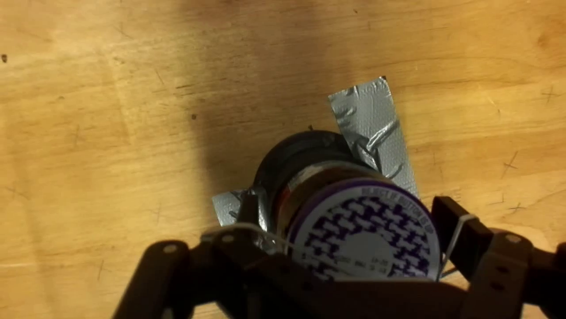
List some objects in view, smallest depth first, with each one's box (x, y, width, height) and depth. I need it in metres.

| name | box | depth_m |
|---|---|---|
| silver duct tape strip | [329, 77, 89, 120] | 0.257 |
| silver duct tape strip | [212, 187, 62, 44] | 0.263 |

